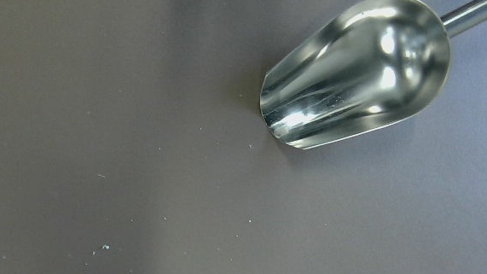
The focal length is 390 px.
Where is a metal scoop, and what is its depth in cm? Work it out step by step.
Location: (357, 67)
Edges: (354, 4), (421, 109)
Size in pixels = √((421 - 354)² + (109 - 4)²) = 125 px
Actual size ≈ 9.6 cm
Depth = focal length · actual size / size in pixels = 390 · 9.6 / 125 = 30.0 cm
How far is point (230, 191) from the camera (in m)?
0.33
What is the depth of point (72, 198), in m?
0.31
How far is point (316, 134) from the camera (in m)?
0.31
